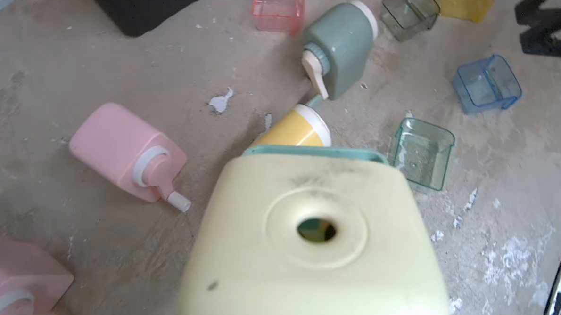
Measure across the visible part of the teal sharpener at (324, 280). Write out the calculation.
True size: about 5.0 cm
Edges: (182, 280), (443, 280)
Size in pixels = 443 - 182 = 261 px
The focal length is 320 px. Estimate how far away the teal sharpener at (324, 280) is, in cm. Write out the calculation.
Distance = focal length * true size / size in pixels = 320 * 5.0 / 261 = 6.1 cm
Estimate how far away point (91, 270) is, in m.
0.299
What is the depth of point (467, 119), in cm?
36.5
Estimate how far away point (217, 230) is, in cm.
6.5
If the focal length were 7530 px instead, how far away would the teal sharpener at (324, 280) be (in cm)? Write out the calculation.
Distance = focal length * true size / size in pixels = 7530 * 5.0 / 261 = 144.3 cm
